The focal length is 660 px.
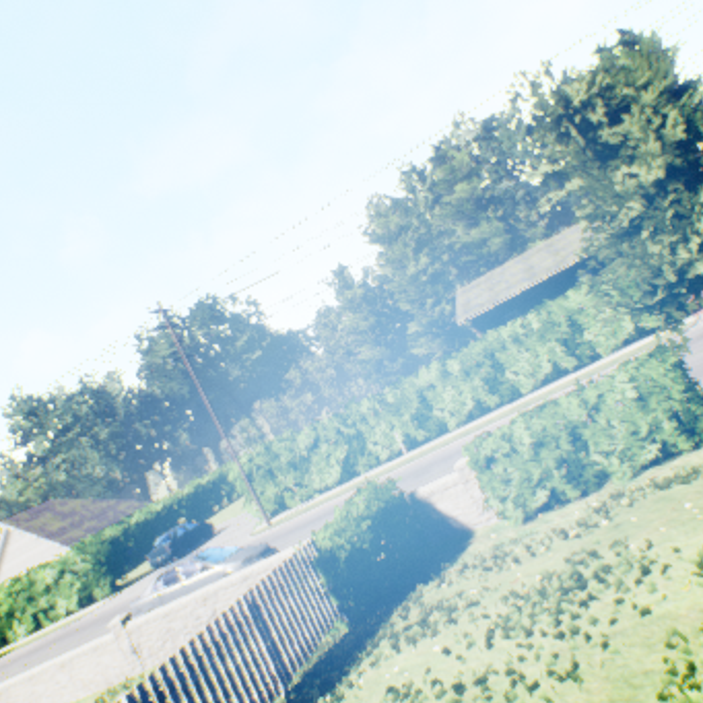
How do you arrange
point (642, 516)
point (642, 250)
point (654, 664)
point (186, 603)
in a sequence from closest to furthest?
point (654, 664)
point (642, 516)
point (642, 250)
point (186, 603)

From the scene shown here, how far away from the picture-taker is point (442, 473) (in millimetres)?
22257

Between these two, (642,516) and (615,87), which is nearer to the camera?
(642,516)

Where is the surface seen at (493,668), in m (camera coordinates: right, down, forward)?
(1.21, 2.69, 5.80)

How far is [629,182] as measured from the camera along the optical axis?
10.7 metres

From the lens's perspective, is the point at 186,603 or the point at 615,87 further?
the point at 186,603

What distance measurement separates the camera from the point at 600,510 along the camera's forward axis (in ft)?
31.9

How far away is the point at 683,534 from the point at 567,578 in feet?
4.07

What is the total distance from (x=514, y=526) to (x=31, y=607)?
36.0 metres

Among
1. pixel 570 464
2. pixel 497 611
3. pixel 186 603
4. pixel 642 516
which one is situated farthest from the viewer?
pixel 186 603

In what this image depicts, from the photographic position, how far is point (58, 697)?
17.9 metres

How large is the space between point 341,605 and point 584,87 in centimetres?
927

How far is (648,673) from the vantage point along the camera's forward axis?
15.5ft

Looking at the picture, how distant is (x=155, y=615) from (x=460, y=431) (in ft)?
51.1

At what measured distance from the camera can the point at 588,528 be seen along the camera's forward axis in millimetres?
8681

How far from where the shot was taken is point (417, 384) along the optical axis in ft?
99.9

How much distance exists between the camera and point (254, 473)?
33.0 m

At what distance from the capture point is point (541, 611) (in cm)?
667

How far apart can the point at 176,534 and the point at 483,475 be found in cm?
2987

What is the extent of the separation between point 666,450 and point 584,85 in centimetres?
649

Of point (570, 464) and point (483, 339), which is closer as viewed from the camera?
point (570, 464)

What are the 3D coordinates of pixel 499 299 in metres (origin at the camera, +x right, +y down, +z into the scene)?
(9.38, -3.36, 41.87)

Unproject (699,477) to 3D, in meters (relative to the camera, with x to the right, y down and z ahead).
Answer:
(4.86, 1.73, 9.40)
